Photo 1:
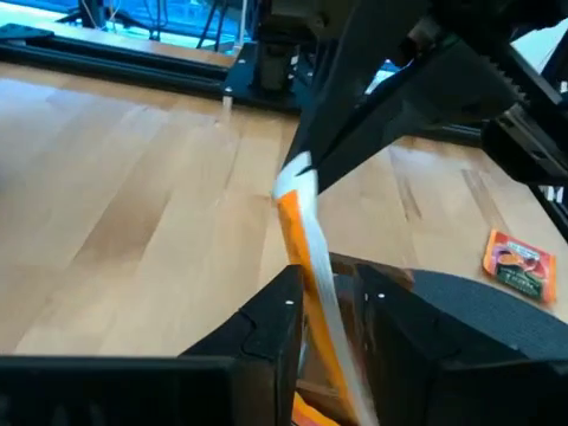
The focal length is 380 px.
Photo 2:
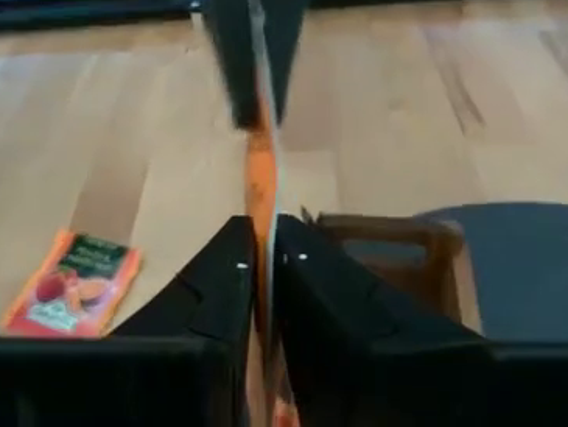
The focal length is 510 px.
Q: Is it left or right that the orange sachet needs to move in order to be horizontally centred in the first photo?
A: left
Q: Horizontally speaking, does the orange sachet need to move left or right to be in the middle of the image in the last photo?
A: right
